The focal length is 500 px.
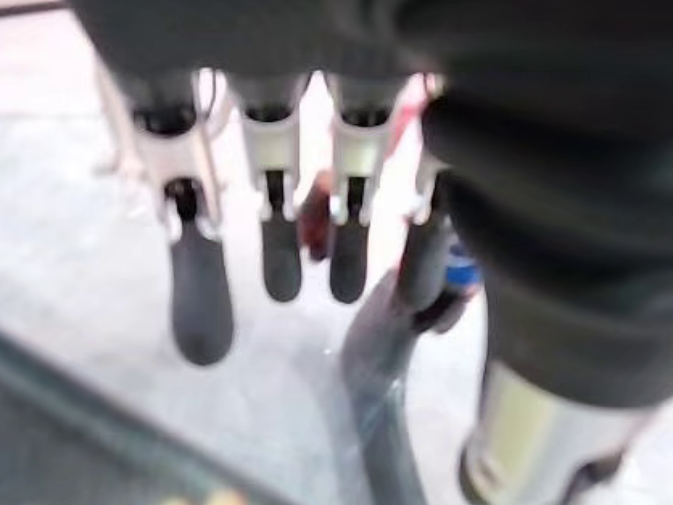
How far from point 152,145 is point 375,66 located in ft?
0.165

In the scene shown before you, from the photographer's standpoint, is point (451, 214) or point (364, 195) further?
point (364, 195)

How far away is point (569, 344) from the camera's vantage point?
6.4 centimetres

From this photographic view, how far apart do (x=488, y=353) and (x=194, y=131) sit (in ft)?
0.244

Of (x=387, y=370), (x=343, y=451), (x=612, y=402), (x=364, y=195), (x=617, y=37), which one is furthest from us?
(x=387, y=370)

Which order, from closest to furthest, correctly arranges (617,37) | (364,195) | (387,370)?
(617,37) → (364,195) → (387,370)

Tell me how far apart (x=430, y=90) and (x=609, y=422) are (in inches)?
2.12

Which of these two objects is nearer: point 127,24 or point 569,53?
point 569,53

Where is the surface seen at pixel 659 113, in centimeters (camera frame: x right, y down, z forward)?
(2.8, -1.2, 4.8)

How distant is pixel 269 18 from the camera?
0.073 metres

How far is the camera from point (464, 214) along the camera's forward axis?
2.78 inches

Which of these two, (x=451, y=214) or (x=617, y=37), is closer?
(x=617, y=37)

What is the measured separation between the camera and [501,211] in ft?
0.212

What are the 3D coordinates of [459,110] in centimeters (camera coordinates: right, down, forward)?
(1.5, -1.7, 6.6)

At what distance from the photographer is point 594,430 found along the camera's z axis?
73 millimetres

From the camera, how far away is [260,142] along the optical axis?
133mm

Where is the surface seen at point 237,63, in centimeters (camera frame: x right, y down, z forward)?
(-1.5, -2.9, 8.3)

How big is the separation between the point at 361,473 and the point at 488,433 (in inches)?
10.29

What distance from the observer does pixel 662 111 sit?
0.156 ft

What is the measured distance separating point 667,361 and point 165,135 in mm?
95

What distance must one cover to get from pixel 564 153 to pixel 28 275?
14.68 inches

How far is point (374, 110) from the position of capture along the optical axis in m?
0.127

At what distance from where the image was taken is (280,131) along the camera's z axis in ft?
0.426
